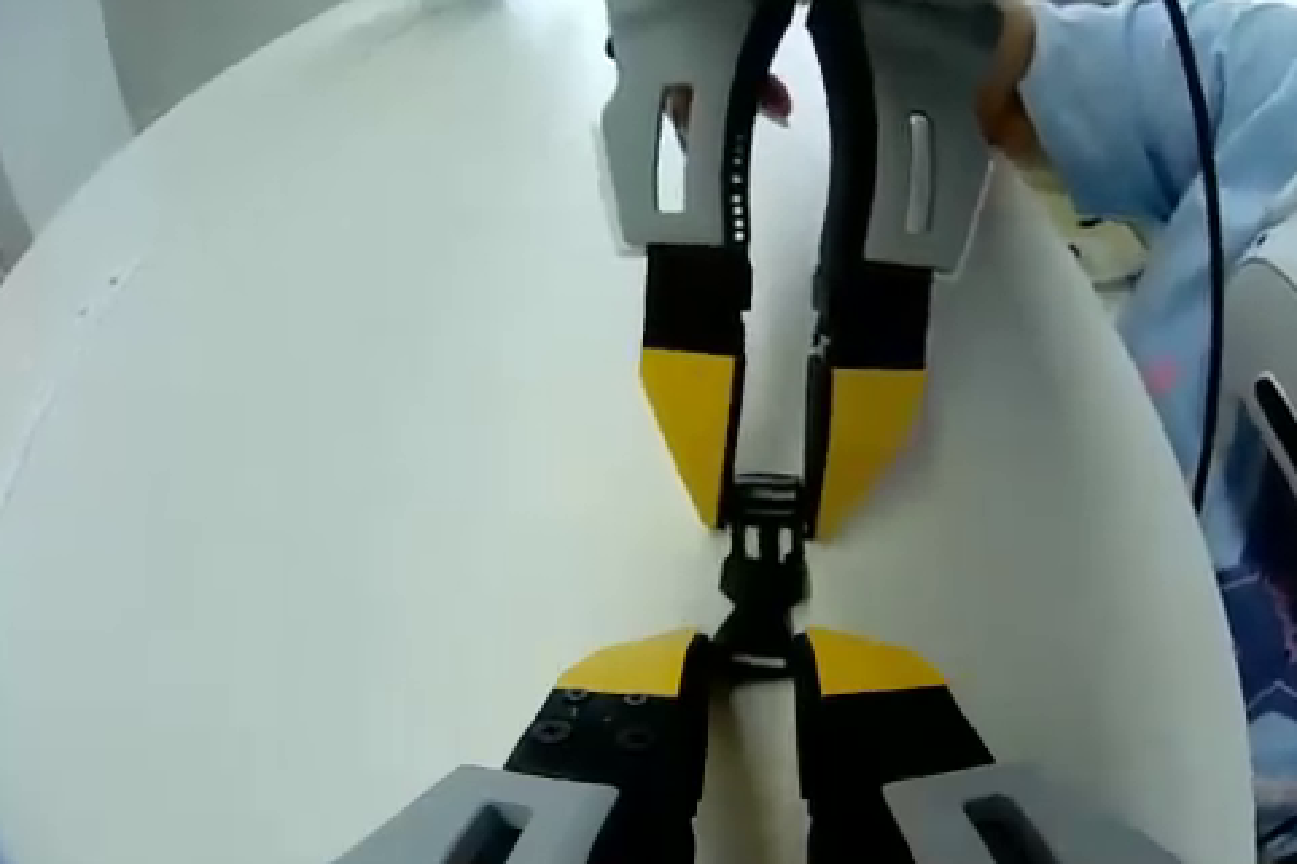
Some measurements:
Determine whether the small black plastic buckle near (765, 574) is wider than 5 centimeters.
no

